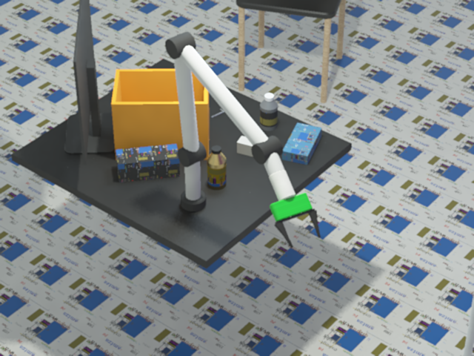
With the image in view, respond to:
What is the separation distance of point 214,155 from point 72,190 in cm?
47.0

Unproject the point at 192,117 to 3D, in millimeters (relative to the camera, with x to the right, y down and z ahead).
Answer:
(-128, -176, 3416)

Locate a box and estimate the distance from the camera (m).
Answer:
(301,143), 3.811 m

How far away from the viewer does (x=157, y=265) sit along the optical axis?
4.407 metres

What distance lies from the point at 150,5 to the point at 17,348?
94.09 inches

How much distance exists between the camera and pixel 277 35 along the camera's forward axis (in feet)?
18.739

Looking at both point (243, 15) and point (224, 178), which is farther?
point (243, 15)

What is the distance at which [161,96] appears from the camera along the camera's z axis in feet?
12.711

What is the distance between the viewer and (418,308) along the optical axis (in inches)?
166.51

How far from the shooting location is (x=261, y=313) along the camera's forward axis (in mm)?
4209

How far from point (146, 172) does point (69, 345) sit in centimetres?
77.1

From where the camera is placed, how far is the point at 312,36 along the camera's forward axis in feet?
18.703

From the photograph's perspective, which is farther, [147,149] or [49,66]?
[49,66]

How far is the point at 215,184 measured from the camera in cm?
366.4

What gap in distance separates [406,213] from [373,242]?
224 millimetres

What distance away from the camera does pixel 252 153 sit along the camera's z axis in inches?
127.78

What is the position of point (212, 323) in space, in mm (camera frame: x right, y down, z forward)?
(-85, 517, 4168)

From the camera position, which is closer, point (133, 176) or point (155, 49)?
point (133, 176)
